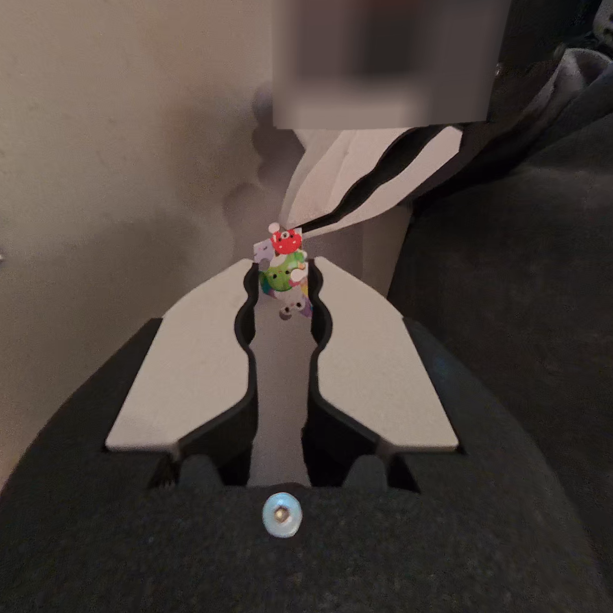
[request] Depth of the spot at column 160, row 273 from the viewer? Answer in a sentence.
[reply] Along the camera's viewing axis, the spot at column 160, row 273 is 6.8 inches out.
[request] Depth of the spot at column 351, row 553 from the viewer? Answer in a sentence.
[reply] Along the camera's viewing axis, the spot at column 351, row 553 is 1.9 inches out.
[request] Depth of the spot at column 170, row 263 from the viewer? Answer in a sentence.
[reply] Along the camera's viewing axis, the spot at column 170, row 263 is 7.0 inches out.
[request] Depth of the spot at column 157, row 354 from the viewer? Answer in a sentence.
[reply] Along the camera's viewing axis, the spot at column 157, row 354 is 3.2 inches out.
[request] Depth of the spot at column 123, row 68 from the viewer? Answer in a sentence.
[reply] Along the camera's viewing axis, the spot at column 123, row 68 is 6.3 inches out.
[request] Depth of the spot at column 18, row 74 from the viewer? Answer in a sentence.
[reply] Along the camera's viewing axis, the spot at column 18, row 74 is 5.1 inches out.
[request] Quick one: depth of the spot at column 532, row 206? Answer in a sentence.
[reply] The camera is separated from the spot at column 532, row 206 by 10.4 inches.
